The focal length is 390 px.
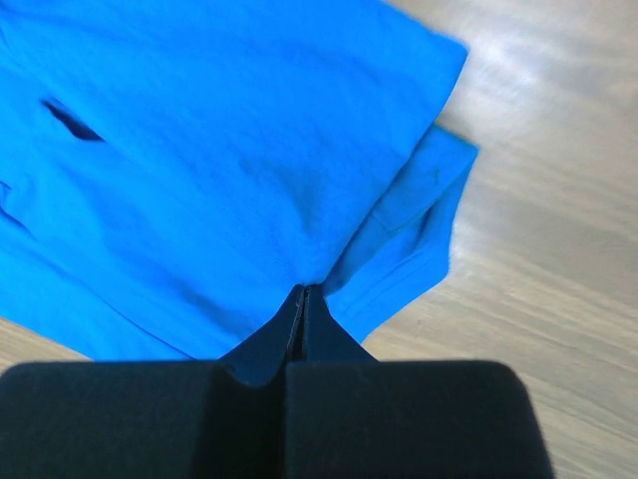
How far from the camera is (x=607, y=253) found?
197 mm

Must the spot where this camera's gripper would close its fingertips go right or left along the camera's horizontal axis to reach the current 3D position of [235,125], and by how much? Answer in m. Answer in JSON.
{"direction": "left", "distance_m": 0.036}

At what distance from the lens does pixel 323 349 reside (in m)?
0.086

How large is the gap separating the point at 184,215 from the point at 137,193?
0.100ft

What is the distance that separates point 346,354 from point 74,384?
0.057 meters

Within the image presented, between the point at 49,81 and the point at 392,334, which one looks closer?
the point at 49,81

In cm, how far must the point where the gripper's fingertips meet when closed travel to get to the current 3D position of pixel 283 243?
6.2

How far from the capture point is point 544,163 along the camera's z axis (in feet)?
0.600

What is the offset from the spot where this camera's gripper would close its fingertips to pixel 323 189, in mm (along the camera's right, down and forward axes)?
(7, -45, 44)

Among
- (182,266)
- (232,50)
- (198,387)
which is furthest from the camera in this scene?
(182,266)

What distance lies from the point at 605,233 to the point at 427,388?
8.21 inches

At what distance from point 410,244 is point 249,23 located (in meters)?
0.130

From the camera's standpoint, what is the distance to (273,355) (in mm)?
82

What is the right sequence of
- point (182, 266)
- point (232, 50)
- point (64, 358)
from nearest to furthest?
point (232, 50) → point (182, 266) → point (64, 358)

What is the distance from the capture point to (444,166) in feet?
0.601

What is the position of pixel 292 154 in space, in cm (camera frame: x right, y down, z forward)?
(-1.4, -4.3, 19.2)

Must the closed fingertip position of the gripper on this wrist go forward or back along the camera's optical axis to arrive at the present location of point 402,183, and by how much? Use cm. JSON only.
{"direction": "forward", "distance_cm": 4.1}

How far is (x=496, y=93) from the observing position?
0.568ft

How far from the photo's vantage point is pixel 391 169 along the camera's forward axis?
7.29 inches

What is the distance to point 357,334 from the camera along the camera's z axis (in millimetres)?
240

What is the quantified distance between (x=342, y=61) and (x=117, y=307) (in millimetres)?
210

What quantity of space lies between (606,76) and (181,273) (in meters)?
0.236

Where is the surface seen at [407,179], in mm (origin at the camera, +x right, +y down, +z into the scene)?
(41, -30, 189)

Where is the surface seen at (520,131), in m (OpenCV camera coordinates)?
(0.092, -0.051, 0.178)

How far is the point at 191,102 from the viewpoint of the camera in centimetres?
18.8

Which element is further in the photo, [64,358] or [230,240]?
[64,358]

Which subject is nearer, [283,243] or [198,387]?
[198,387]
